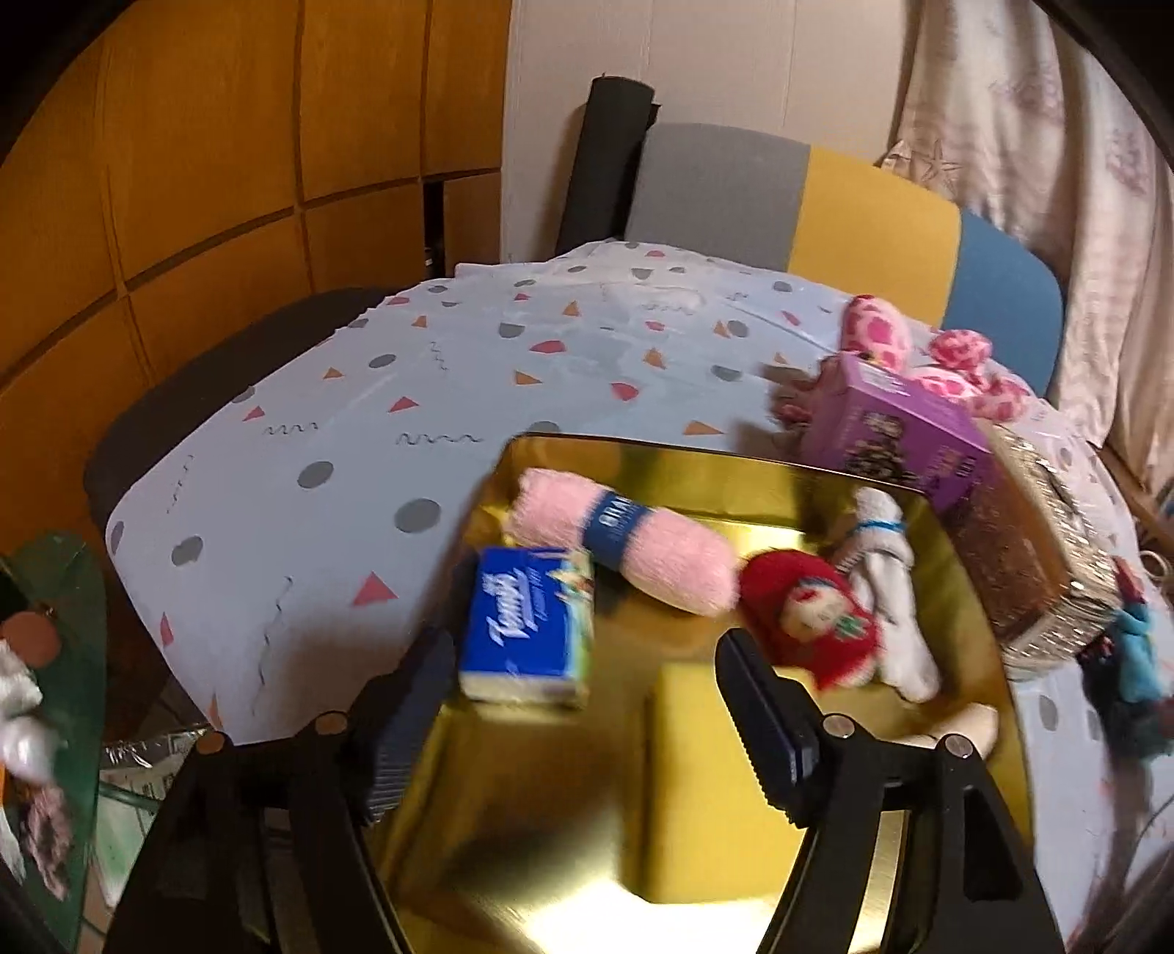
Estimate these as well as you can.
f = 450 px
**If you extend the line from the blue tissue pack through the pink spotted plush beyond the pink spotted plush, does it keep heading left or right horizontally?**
right

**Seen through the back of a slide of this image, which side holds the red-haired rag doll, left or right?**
left

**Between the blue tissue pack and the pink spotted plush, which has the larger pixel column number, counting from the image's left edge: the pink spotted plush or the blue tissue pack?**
the pink spotted plush

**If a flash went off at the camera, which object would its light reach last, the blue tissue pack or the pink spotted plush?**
the pink spotted plush

